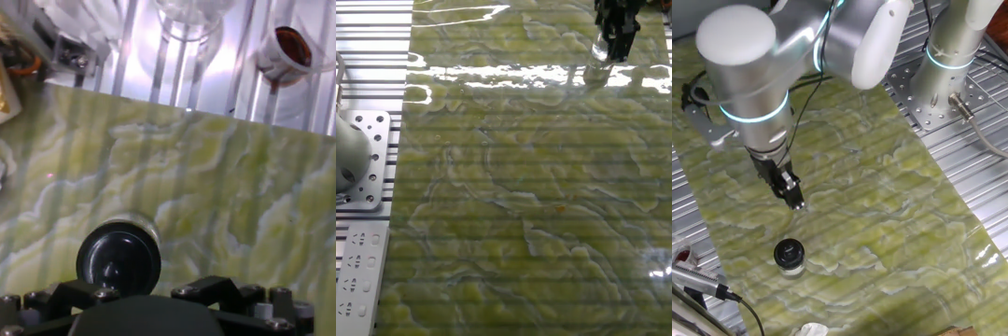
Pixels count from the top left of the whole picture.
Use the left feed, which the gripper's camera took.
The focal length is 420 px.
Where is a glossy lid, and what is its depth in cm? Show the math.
Pixel: (117, 259)
Edge pixels: (84, 242), (159, 272)
Apparent size = √((159 − 84)² + (272 − 242)²) = 81 px
Actual size ≈ 6.0 cm
Depth = focal length × actual size ÷ apparent size = 420 × 6.0 ÷ 81 = 31.1 cm
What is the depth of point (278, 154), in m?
0.427
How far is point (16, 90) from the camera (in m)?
0.426
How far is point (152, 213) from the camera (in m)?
0.425
